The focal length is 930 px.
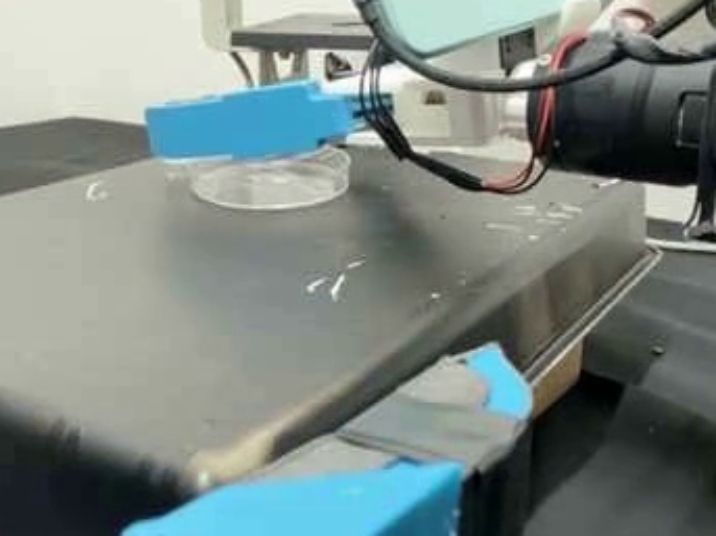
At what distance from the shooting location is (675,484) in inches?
15.77

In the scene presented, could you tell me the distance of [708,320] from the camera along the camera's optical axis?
562 mm

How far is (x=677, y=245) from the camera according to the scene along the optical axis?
2.224 ft

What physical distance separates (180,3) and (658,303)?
622 mm

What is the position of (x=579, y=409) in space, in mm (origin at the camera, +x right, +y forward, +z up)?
(110, 463, -71)

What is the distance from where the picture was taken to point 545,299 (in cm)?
35.5

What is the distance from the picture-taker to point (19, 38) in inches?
42.36

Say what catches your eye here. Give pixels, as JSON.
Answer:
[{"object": "clear petri dish", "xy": [270, 178]}, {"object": "black raised slab", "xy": [74, 332]}]

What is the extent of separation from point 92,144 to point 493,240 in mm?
732

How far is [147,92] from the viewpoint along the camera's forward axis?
1042mm

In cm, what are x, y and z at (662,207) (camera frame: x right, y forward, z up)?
(24.8, 76.2, 4.9)

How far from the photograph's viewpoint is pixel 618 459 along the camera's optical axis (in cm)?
42.0

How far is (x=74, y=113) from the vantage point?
43.86 inches

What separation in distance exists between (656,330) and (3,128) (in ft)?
2.683
